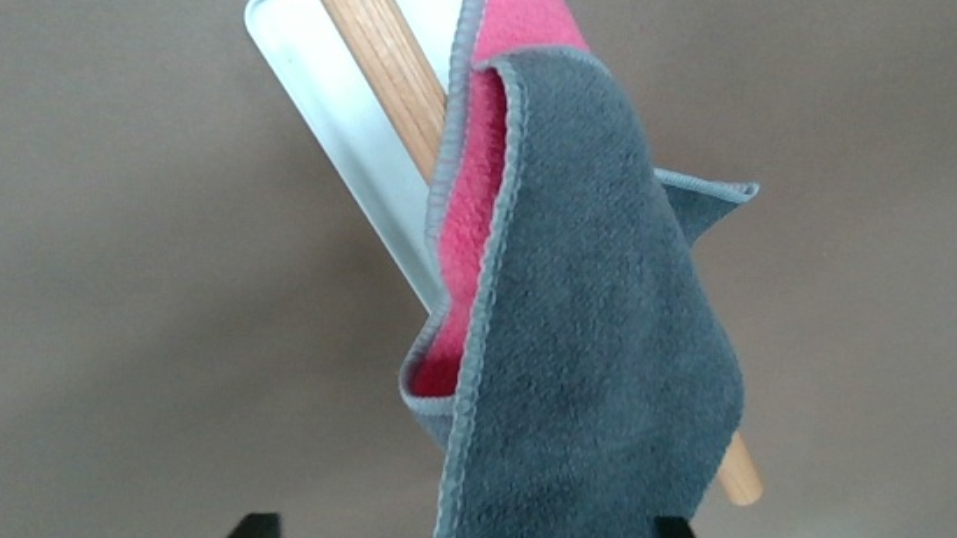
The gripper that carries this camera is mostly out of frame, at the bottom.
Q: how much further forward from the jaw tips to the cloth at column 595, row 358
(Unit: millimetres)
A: 15 millimeters
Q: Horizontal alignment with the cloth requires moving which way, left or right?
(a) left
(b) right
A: (b)
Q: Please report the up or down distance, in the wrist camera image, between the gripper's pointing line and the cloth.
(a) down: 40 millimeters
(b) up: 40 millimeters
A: (b)
